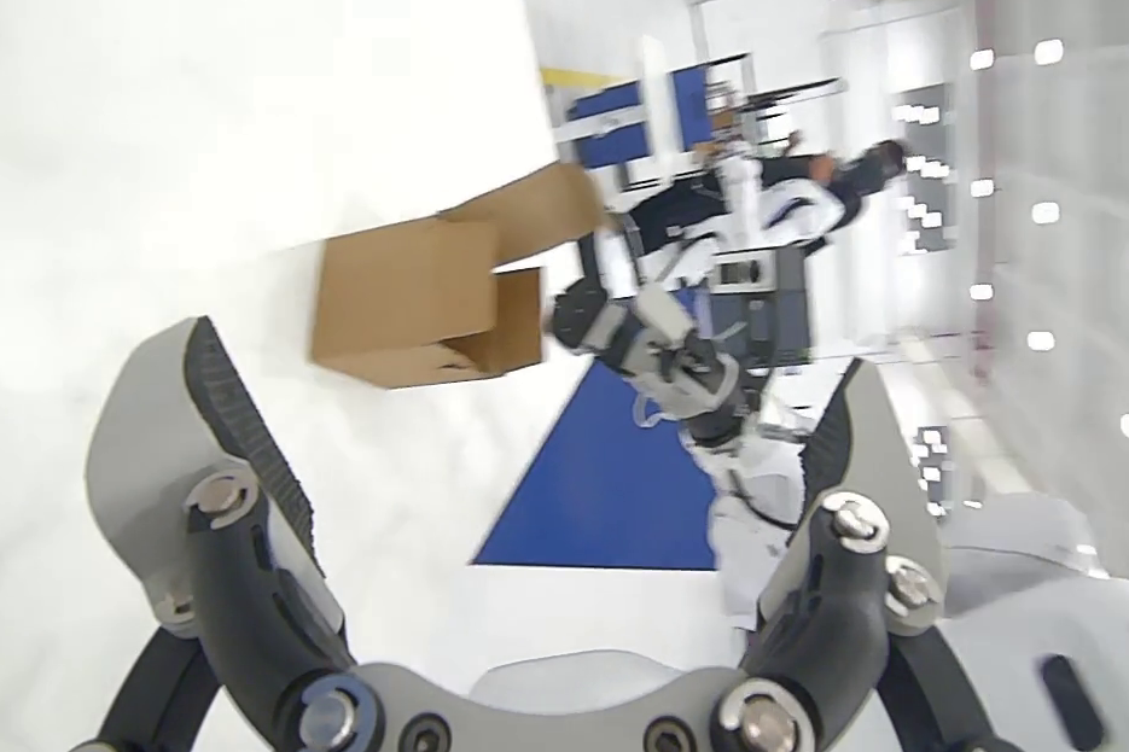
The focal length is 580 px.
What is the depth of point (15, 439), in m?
0.196
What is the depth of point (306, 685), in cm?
6.3
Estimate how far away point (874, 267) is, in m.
6.497
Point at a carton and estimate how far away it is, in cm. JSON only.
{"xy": [409, 307], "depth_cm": 32.4}
